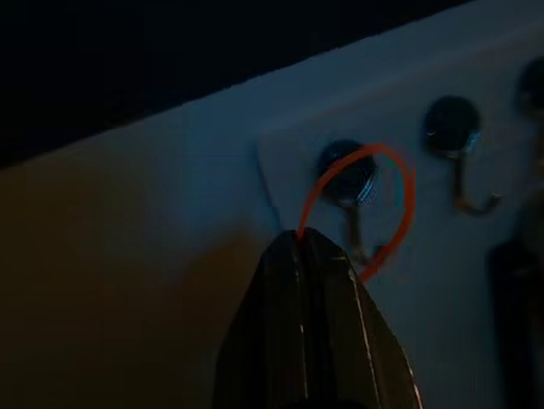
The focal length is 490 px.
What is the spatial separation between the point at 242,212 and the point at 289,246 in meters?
0.041

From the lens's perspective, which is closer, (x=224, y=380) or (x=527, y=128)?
(x=224, y=380)

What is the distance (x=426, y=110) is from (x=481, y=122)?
1.8 cm

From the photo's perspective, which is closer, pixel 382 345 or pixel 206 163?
pixel 382 345

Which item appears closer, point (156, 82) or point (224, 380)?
point (224, 380)

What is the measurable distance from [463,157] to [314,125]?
1.85 inches

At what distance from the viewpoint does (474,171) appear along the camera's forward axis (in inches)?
5.79

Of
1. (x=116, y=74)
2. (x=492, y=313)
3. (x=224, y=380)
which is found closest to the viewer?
(x=224, y=380)

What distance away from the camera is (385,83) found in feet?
0.443

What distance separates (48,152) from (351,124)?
0.080 metres

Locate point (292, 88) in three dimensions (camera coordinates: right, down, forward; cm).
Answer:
(0.6, -3.1, 13.0)

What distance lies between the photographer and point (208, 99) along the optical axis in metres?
0.127

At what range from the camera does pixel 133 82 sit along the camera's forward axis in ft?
0.398

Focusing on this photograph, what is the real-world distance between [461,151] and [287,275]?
0.268ft

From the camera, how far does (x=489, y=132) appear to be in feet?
0.473

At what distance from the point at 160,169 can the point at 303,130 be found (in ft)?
0.131

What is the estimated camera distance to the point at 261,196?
0.135m

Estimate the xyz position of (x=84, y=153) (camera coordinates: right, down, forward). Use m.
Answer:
(-0.048, -0.013, 0.123)

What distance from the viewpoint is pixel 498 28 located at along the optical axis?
5.43 inches

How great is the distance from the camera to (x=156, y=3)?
119 mm

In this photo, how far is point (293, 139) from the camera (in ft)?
0.437

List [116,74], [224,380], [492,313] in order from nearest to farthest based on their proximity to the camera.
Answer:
[224,380], [116,74], [492,313]

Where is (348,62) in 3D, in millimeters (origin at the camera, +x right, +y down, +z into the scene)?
(21, -39, 132)
